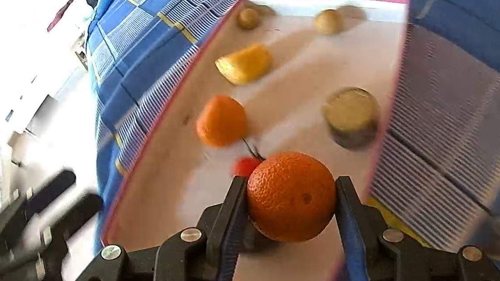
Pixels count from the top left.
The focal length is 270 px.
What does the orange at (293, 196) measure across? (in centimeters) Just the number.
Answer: 3.6
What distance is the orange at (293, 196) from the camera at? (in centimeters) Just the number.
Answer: 10.0
